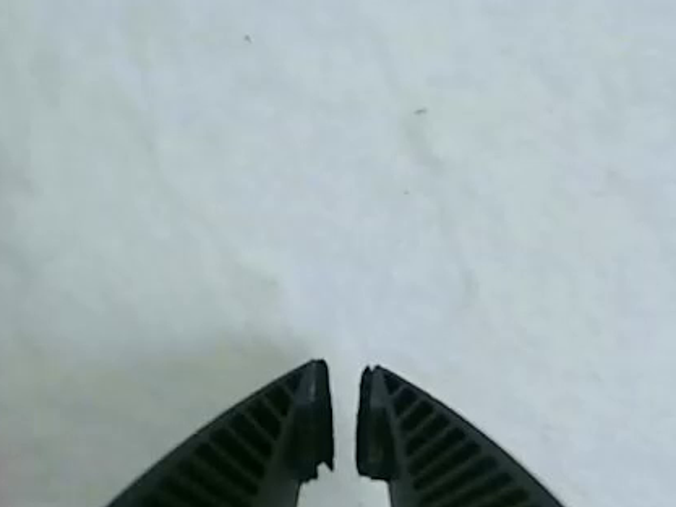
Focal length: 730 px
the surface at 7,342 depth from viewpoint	5.6 inches
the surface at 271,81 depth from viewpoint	5.7 inches
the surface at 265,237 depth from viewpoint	5.7 inches
